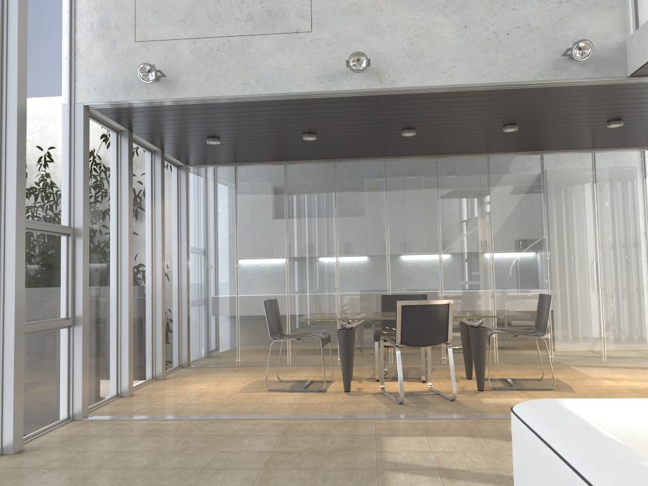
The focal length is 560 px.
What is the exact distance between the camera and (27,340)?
164 inches

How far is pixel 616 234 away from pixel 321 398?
4.42m

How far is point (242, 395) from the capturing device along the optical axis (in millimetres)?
5535

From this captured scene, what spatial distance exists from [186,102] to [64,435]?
2844 mm

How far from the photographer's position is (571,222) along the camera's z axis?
7.15m

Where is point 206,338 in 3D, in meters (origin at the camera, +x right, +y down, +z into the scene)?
(-1.56, 1.26, 7.44)

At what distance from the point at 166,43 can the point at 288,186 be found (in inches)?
117

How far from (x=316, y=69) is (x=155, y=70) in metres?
1.33

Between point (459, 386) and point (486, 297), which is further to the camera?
point (486, 297)

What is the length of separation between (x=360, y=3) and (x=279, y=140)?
77.5 inches

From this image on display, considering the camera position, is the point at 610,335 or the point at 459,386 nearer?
the point at 459,386

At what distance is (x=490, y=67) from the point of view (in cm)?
460

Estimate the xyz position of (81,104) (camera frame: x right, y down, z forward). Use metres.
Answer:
(-2.09, -1.20, 4.86)

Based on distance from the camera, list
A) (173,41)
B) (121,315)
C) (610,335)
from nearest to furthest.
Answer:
(173,41), (121,315), (610,335)

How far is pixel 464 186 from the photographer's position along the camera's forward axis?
7288 millimetres

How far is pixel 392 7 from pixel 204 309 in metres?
4.54

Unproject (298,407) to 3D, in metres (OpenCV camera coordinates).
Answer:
(-0.23, 1.46, 4.99)

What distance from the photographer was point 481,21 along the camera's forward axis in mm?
4623

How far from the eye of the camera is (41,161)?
14.5ft

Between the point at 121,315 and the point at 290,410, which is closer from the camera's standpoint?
the point at 290,410

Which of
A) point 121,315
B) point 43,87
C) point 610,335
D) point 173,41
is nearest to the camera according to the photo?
point 43,87

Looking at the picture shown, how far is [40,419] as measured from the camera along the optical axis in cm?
429

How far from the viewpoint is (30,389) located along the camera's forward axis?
4.18 meters
